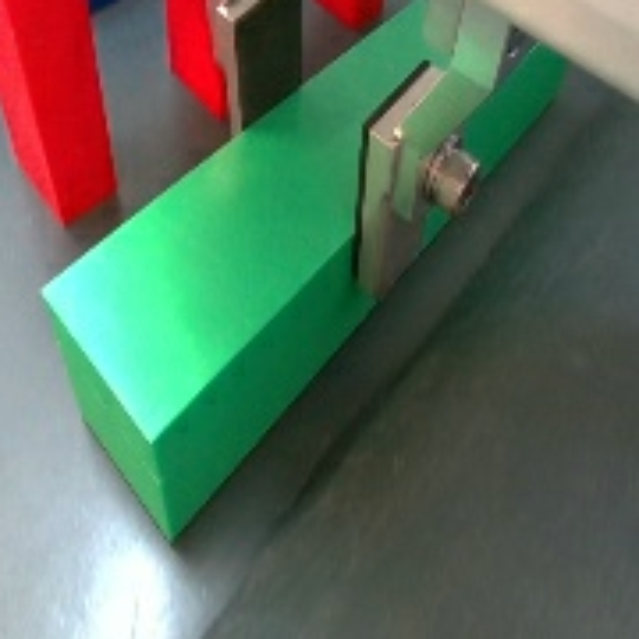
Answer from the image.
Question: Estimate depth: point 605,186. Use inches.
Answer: 6.6 in or so.

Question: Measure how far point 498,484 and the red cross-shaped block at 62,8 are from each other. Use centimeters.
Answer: 13.0 cm or so.

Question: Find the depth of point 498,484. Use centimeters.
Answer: It's 10.3 cm away.

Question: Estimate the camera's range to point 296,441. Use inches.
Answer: 5.7 in from the camera.

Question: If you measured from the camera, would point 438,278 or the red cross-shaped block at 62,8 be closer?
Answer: Closer: the red cross-shaped block at 62,8

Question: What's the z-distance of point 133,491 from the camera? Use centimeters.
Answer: Roughly 13.4 cm.

